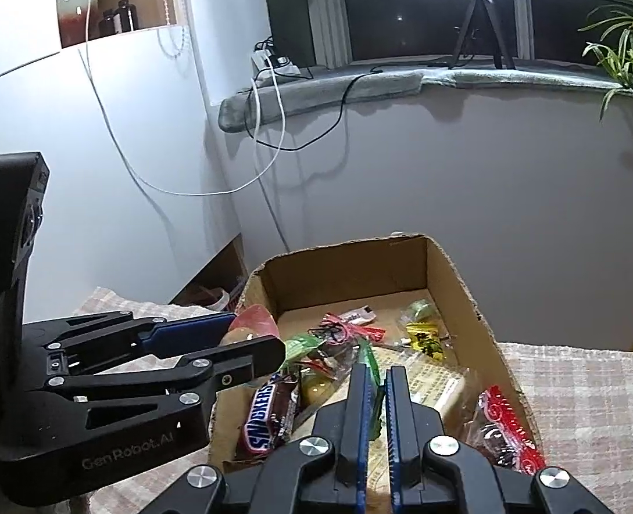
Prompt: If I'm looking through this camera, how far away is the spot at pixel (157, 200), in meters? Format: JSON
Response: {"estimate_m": 0.632}

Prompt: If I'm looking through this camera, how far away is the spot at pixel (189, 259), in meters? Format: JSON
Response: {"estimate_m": 0.724}

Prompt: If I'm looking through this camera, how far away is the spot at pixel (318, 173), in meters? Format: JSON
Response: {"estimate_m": 0.695}

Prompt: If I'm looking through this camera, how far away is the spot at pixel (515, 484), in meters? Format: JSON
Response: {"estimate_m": 0.058}

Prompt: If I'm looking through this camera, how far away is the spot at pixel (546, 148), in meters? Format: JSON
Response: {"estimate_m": 0.478}

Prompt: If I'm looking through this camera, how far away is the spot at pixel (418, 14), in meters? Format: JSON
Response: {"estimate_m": 1.060}

